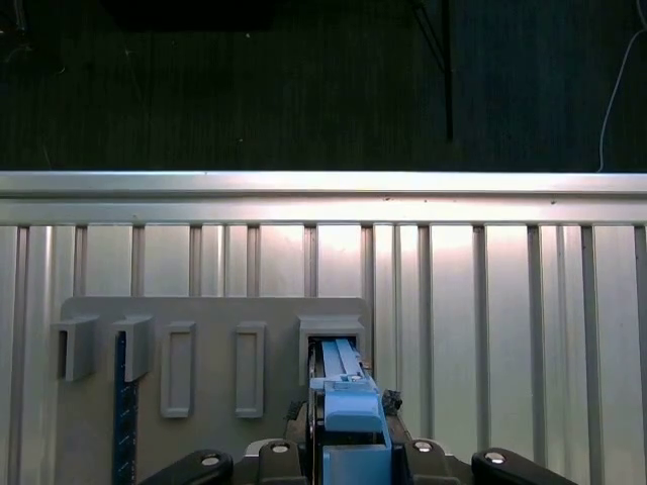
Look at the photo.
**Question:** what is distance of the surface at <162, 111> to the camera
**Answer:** 109.8 cm

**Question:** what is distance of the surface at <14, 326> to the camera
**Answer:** 26.7 cm

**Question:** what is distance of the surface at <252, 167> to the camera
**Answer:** 109.6 cm

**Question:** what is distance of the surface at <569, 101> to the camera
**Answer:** 116.4 cm

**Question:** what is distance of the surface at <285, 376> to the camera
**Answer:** 26.2 cm

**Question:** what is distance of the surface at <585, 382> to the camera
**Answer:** 27.8 cm

